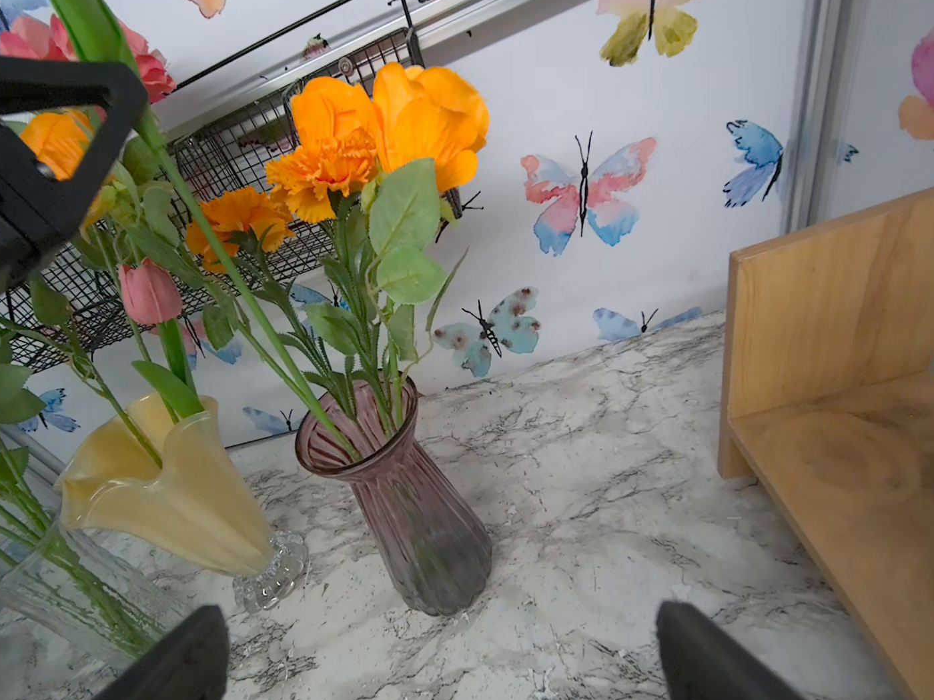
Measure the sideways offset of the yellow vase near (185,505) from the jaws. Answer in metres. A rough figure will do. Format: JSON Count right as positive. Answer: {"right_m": -0.21}
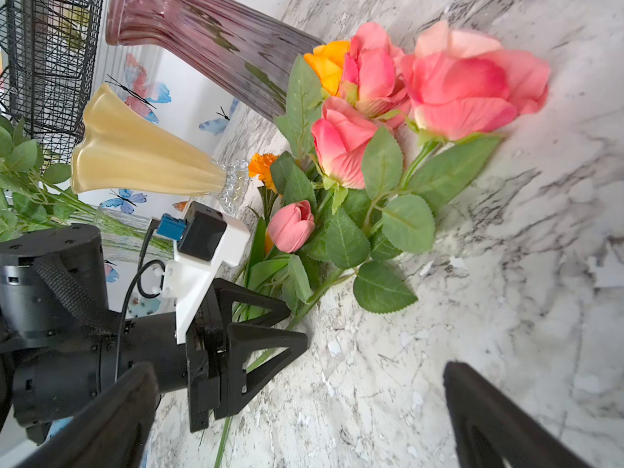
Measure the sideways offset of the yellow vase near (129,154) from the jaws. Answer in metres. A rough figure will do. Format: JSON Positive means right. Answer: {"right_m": -0.22}
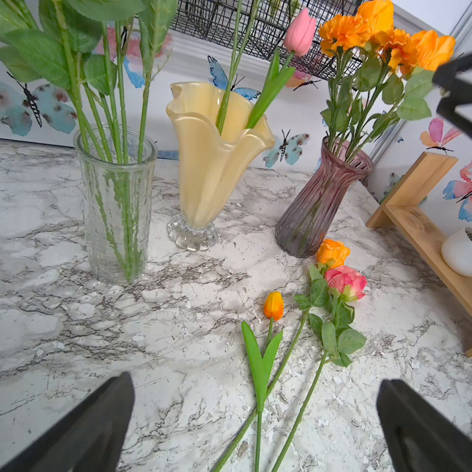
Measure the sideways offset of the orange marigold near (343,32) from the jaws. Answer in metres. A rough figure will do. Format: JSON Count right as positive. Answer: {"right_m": 0.13}
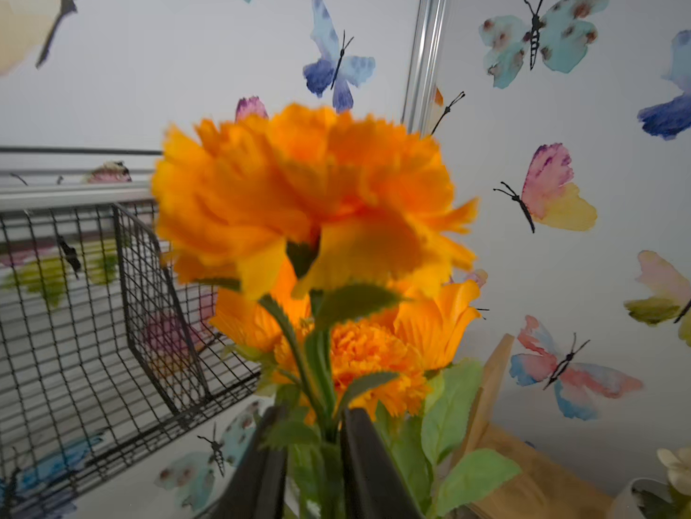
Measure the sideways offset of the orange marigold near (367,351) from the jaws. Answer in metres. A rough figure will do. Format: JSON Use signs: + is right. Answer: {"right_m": 0.03}
